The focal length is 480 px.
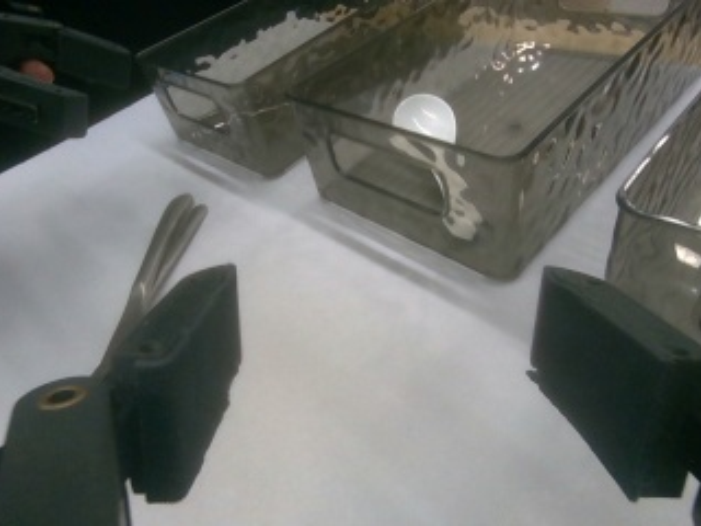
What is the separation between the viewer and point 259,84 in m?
0.313

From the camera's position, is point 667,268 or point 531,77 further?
point 531,77

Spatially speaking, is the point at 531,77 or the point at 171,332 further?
the point at 531,77

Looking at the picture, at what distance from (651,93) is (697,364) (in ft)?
0.889

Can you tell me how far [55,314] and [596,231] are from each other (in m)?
0.331

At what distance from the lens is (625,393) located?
7.4 cm

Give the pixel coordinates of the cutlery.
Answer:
(152,257)

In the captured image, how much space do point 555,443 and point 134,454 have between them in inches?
6.68

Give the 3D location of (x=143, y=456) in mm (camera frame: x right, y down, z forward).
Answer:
(-30, 28, 68)

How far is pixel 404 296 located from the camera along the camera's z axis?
25.3cm

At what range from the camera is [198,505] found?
198 mm

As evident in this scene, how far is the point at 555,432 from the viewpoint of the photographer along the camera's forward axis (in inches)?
7.48

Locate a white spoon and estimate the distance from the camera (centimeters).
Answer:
[426,115], 33.1 centimeters

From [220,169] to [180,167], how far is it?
42 millimetres

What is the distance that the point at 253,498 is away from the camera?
0.196 m

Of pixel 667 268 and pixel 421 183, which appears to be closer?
pixel 667 268

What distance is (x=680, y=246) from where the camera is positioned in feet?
0.511

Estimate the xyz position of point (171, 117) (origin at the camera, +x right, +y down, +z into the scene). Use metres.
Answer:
(-0.158, -0.129, 0.417)

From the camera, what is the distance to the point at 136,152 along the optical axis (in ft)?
1.426
